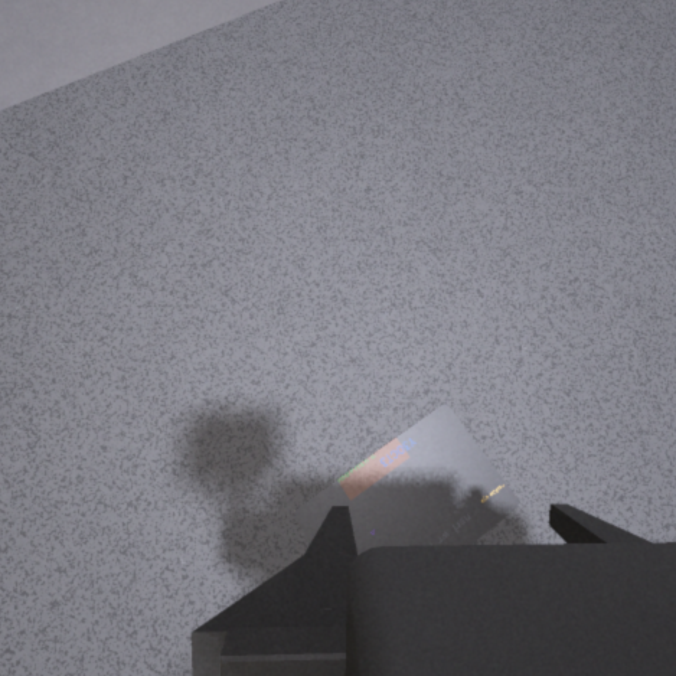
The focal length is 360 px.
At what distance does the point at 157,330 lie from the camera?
0.17 metres

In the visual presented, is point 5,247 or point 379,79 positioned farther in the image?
point 379,79

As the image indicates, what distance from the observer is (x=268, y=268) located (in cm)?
18.6

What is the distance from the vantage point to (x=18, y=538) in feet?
0.48

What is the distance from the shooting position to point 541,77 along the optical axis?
231mm

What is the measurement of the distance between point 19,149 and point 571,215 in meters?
0.31

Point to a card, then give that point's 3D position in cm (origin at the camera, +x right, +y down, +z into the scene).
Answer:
(418, 490), at (3.5, 6.8, 15.8)

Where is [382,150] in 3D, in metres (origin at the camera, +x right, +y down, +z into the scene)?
(0.025, -0.106, 0.210)

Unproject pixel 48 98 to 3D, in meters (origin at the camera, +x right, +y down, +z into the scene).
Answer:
(-0.169, -0.138, 0.209)

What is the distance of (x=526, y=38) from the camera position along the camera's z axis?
0.24 metres

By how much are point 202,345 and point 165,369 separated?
2.1cm

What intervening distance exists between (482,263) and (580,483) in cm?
11.4

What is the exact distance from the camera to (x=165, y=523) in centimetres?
15.0

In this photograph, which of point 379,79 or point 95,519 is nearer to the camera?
point 95,519

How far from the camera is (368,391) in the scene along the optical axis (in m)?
0.17

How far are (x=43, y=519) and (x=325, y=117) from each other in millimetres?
246

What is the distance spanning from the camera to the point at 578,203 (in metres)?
0.21
